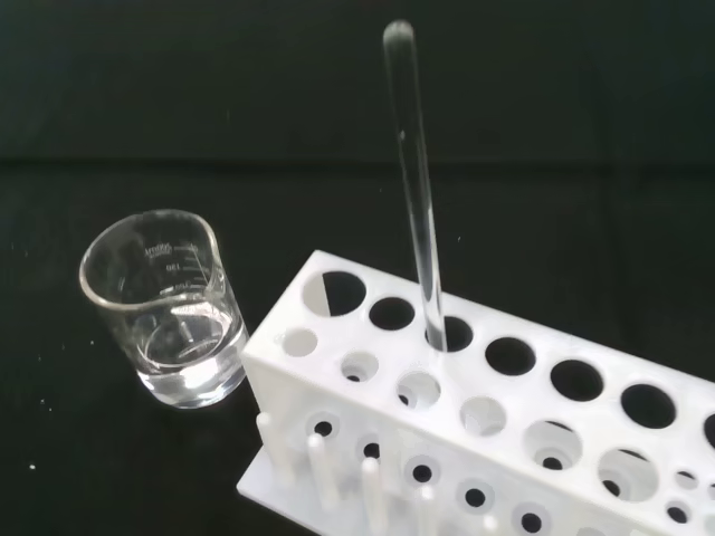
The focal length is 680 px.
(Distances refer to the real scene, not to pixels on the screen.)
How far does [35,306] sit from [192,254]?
145 mm

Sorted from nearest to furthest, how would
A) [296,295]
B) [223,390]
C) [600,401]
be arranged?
[600,401], [296,295], [223,390]

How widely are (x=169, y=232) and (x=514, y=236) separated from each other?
0.224 m

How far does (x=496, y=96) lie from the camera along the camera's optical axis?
560 mm

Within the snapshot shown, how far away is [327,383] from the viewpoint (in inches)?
11.48

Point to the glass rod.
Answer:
[416, 190]

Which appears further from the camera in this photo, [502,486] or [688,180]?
[688,180]

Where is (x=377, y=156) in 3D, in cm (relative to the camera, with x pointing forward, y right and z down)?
(52.3, 1.2, -8.6)

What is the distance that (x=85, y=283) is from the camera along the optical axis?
32.9 centimetres

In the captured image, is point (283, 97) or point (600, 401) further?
point (283, 97)

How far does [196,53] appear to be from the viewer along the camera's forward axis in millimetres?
644

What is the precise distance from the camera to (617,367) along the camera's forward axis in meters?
0.284

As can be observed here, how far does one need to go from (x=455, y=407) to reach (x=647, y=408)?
92 mm

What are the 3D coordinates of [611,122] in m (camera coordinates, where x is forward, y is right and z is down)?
(0.526, 0.192, -0.113)

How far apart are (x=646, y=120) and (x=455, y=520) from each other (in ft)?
1.149

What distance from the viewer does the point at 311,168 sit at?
521mm

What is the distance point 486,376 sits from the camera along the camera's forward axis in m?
0.287

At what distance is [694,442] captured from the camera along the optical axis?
0.261 metres
